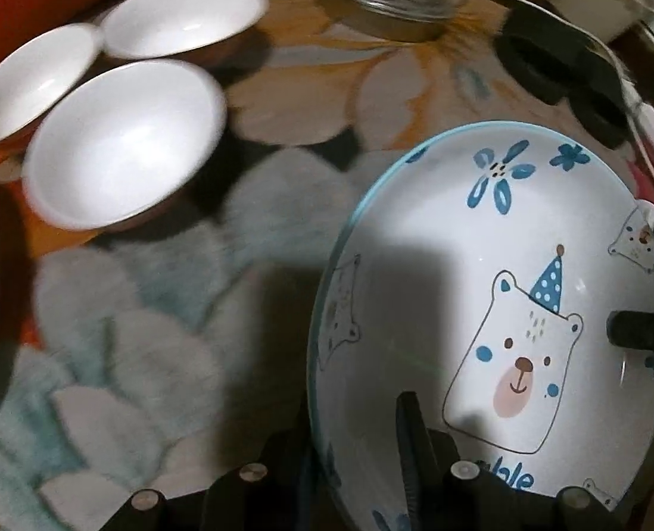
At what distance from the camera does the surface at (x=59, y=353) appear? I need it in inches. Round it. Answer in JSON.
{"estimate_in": 6}
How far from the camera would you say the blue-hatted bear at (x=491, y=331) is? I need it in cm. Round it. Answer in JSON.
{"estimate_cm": 14}
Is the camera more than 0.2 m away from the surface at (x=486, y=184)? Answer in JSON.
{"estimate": false}
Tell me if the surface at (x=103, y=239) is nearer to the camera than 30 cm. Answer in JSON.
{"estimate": true}
